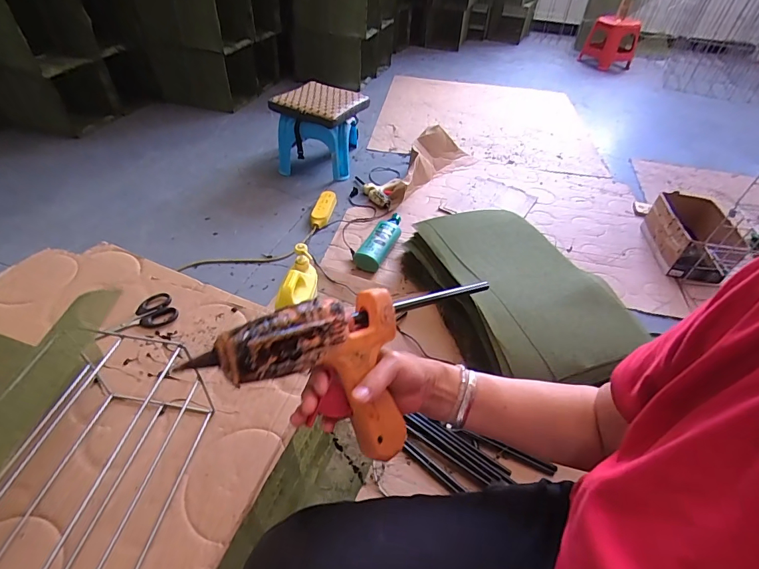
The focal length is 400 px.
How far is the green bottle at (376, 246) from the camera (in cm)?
128.3
